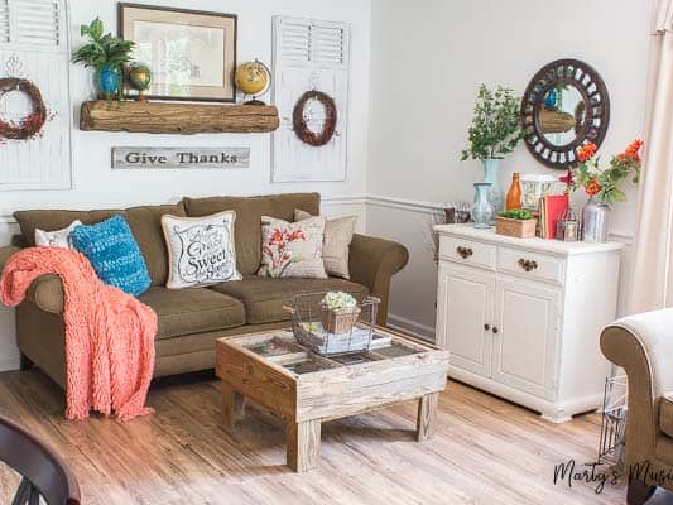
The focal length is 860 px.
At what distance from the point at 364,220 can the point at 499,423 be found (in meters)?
2.28

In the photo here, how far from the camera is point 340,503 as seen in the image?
3195 millimetres

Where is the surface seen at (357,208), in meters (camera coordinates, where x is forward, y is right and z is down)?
(5.98, 0.15, -0.30)

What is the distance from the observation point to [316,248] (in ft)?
16.4

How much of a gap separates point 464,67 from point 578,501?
9.07 ft

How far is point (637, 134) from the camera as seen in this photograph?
4.14m

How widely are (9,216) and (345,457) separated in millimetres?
2309

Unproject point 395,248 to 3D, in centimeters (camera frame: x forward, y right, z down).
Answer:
(496, 34, -3)

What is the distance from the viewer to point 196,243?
469cm

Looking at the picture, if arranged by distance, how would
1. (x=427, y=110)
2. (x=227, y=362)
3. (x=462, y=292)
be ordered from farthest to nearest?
1. (x=427, y=110)
2. (x=462, y=292)
3. (x=227, y=362)

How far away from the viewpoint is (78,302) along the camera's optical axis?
12.7 ft

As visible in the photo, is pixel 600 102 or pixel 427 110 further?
pixel 427 110

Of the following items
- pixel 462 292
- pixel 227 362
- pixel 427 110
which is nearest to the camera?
pixel 227 362

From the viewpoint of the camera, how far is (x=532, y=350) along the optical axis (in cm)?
417

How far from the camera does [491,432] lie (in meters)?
3.95

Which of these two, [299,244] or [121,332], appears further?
[299,244]

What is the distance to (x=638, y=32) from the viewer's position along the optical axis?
4093mm

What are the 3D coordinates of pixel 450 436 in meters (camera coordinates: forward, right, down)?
(3.89, 0.52, 0.84)

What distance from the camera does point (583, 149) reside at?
4.27m

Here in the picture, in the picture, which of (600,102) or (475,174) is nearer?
(600,102)

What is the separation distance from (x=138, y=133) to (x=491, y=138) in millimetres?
2014

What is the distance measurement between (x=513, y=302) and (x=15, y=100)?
9.19 feet

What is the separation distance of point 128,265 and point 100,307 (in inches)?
19.0
